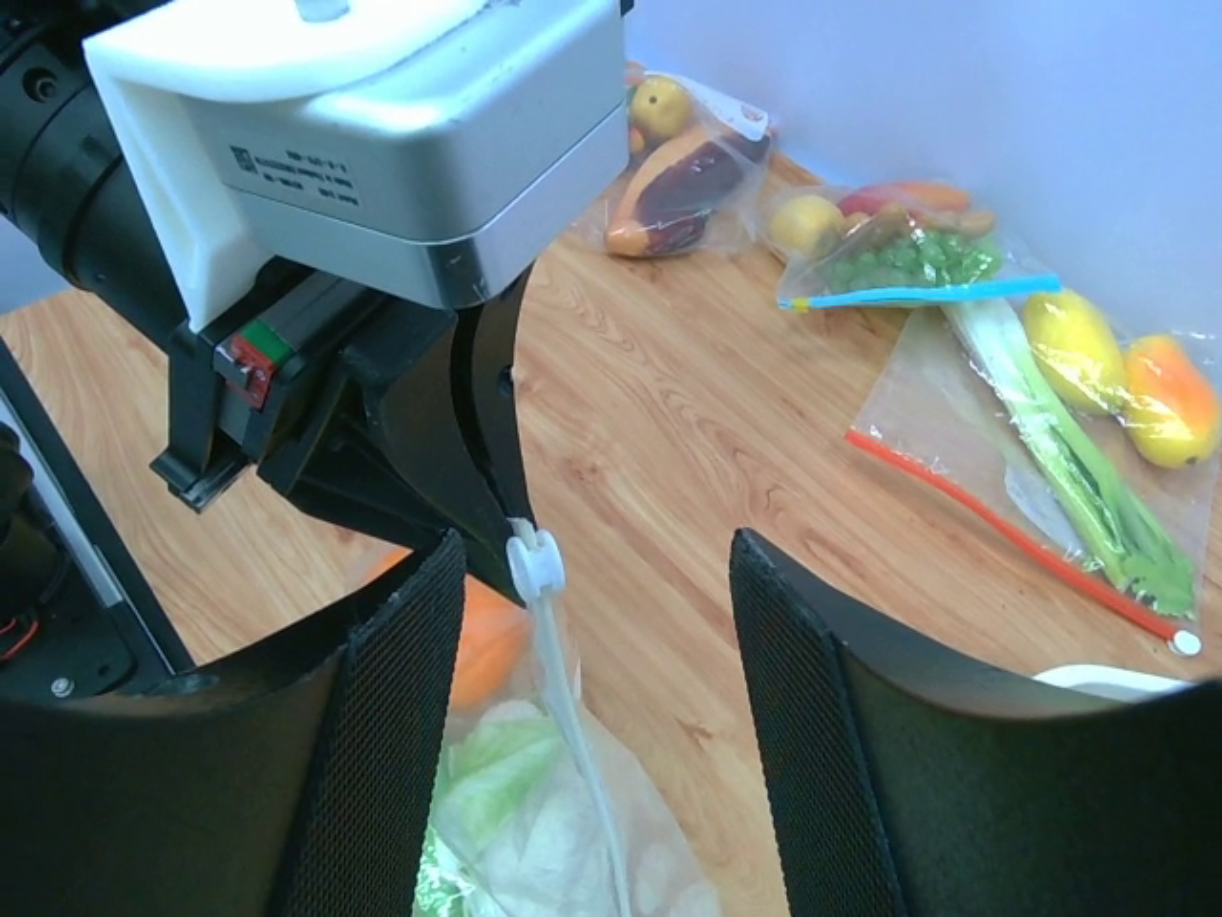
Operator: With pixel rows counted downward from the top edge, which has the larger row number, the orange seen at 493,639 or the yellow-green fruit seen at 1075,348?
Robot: the orange
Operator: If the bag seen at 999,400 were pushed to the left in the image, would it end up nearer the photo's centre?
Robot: yes
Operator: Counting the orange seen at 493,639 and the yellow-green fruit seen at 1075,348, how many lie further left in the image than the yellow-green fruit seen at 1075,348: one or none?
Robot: one
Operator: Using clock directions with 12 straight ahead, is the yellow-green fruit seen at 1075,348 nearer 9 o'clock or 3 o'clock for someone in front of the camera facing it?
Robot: 9 o'clock
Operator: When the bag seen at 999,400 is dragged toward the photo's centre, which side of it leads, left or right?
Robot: left
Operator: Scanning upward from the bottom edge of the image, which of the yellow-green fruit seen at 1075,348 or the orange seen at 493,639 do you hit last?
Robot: the yellow-green fruit
